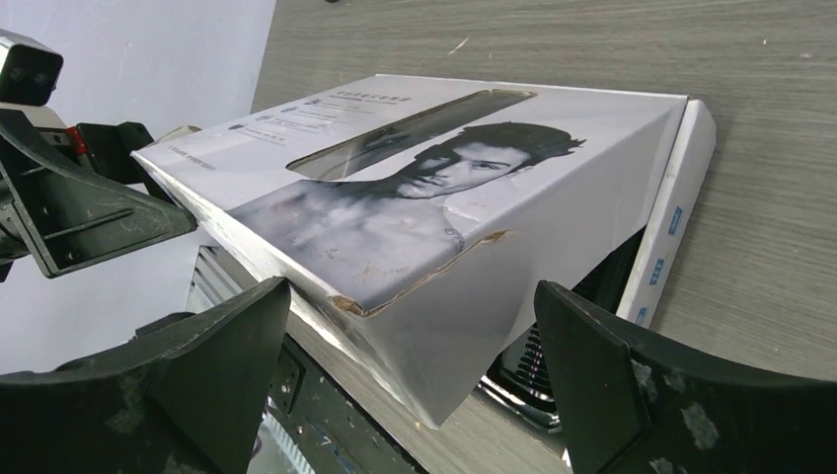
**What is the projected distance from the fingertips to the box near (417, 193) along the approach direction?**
That'd be 0.026 meters.

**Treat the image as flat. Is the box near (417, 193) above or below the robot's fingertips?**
In the image, the box near (417, 193) is above the robot's fingertips.

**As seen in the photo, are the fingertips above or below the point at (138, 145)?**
In the photo, the fingertips are below the point at (138, 145).

